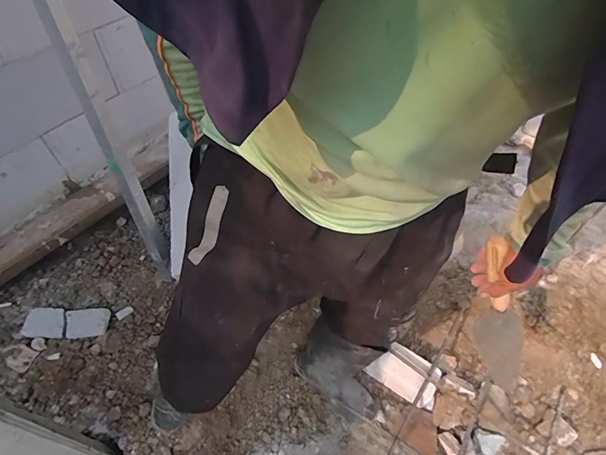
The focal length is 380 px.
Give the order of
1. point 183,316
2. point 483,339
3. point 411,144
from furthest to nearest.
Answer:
point 483,339 → point 183,316 → point 411,144

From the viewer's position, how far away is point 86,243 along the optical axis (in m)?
1.218

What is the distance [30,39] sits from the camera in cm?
92.4

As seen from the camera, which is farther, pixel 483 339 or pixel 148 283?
pixel 148 283

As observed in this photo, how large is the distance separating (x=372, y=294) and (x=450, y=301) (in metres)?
0.773

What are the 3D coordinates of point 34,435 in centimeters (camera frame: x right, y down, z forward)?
(-45.1, 34.9, 64.2)

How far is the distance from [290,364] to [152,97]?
3.160 feet

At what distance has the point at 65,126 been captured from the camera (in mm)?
1113

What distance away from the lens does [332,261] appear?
1.652 ft

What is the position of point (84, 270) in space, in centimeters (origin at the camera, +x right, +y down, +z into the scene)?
(-65.9, 12.8, 115.1)

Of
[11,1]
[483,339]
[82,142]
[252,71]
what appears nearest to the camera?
[252,71]

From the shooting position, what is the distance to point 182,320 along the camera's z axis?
0.519 meters

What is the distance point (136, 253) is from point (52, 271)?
237 mm

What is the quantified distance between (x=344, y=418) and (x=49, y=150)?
115.3 centimetres

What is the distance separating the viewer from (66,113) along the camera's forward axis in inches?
43.05

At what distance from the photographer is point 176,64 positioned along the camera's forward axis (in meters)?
0.411

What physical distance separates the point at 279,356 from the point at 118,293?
49.7 centimetres

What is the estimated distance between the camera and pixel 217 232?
463mm

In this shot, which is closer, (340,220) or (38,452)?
(340,220)

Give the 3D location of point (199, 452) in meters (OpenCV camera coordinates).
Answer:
(-0.250, 0.543, 0.924)

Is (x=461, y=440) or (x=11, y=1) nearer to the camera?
(x=11, y=1)

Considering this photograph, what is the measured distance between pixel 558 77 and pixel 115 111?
1.237 metres

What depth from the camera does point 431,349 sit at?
1208mm
